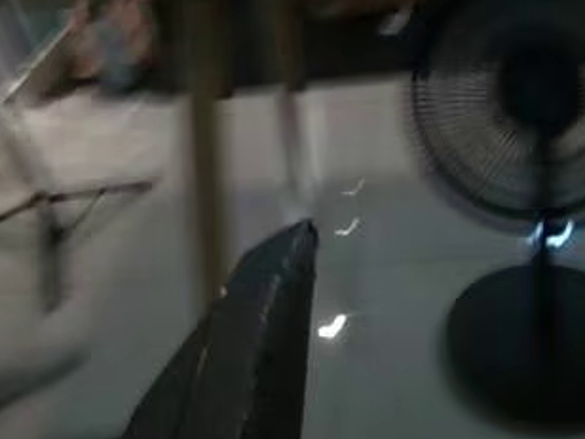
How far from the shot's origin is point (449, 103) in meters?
0.898

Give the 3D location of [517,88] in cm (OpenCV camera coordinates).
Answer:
(26.1, -15.1, 88.1)

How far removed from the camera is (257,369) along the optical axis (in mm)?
78

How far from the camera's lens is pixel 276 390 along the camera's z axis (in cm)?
8.0

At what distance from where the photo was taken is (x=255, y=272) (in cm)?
9.2

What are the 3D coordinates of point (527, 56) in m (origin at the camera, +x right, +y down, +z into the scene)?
(0.272, -0.188, 0.874)

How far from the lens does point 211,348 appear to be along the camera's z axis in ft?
0.275

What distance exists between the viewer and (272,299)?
0.085 m

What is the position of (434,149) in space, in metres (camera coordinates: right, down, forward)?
(0.164, -0.080, 0.897)

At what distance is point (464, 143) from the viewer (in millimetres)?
897

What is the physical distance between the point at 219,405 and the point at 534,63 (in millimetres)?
869

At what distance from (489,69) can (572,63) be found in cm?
9.8

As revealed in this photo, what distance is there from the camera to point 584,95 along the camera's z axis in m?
0.876

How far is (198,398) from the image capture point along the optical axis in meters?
0.079
